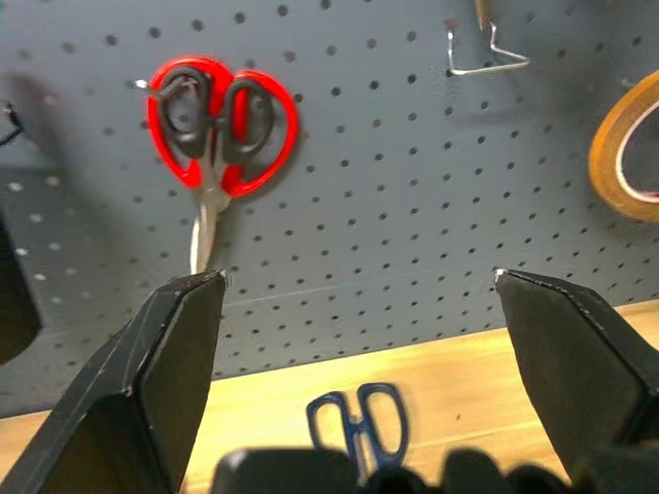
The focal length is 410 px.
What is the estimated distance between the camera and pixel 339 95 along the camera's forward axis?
258 millimetres

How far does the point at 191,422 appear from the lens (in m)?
0.078

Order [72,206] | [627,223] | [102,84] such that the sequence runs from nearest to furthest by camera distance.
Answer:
1. [102,84]
2. [72,206]
3. [627,223]

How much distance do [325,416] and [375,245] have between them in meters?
0.158

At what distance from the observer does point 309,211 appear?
30.5 centimetres

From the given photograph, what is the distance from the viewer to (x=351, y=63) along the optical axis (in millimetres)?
248

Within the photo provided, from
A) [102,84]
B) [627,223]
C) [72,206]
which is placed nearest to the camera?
[102,84]

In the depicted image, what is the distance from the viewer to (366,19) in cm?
23.5

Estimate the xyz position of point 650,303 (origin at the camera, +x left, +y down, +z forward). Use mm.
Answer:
(-316, 53, 395)

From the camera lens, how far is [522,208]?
321mm

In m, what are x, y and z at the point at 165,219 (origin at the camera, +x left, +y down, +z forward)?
(0.118, -0.021, 0.294)

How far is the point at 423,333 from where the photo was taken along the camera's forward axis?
399 mm

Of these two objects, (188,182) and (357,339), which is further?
(357,339)

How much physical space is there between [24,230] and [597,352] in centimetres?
34.6

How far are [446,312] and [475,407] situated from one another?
8.6cm

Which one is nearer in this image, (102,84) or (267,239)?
(102,84)

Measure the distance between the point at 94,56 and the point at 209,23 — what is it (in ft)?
0.229

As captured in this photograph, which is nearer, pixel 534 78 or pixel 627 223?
pixel 534 78

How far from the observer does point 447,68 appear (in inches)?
10.03

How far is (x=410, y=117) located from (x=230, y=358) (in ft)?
0.900

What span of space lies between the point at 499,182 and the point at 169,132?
234 millimetres

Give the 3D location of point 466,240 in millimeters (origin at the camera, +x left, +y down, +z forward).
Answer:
(-114, -7, 336)

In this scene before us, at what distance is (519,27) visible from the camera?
9.61 inches
